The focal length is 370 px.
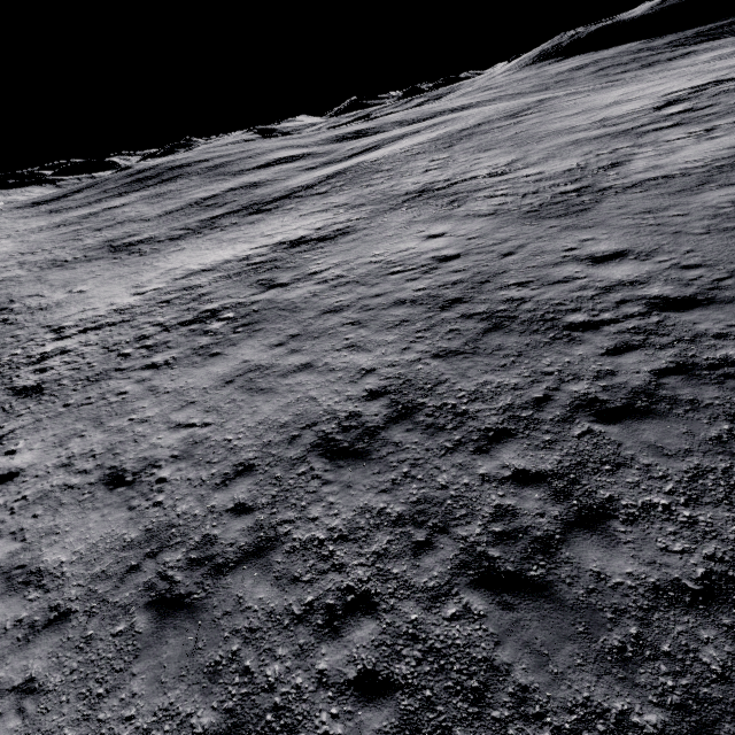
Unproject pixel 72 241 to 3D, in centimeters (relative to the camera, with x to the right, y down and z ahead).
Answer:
(-3472, -1482, 4331)

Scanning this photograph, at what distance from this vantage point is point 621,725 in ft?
14.2

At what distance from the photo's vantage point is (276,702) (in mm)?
5246

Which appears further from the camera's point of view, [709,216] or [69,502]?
[709,216]

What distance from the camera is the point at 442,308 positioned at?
12156mm

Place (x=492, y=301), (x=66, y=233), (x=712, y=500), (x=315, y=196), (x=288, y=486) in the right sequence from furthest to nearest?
(x=66, y=233) → (x=315, y=196) → (x=492, y=301) → (x=288, y=486) → (x=712, y=500)

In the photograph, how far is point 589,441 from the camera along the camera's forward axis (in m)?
7.08

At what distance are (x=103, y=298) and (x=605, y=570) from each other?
1156 inches

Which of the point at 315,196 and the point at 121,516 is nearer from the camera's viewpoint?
the point at 121,516

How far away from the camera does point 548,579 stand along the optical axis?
5.56 meters

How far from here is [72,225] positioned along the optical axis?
5544 centimetres

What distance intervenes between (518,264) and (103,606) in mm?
14412

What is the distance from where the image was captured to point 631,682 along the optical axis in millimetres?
4559

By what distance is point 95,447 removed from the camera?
10.9 m

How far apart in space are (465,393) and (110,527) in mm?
8721

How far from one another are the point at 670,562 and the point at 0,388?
77.3ft

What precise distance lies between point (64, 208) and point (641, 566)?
351 ft

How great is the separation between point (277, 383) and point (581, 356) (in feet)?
27.2

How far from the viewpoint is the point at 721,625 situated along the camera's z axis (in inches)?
186

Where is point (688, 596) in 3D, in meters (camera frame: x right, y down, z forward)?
(4.37, 3.12, 5.00)

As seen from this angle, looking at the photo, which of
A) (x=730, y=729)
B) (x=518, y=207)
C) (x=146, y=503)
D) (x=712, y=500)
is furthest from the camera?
(x=518, y=207)

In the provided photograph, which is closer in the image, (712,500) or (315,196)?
(712,500)

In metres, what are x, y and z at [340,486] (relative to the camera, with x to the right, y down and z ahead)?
(-0.57, 2.50, 7.74)
